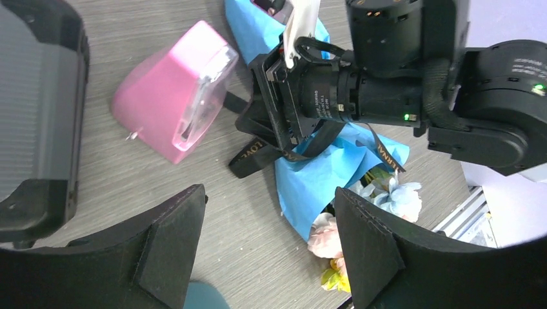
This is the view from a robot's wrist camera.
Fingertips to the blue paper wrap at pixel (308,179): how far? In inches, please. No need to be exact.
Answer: About 8 inches.
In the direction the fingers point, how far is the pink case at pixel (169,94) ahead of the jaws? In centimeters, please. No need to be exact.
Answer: About 10 centimeters.
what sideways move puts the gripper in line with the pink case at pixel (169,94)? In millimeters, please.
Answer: 80 millimeters left.
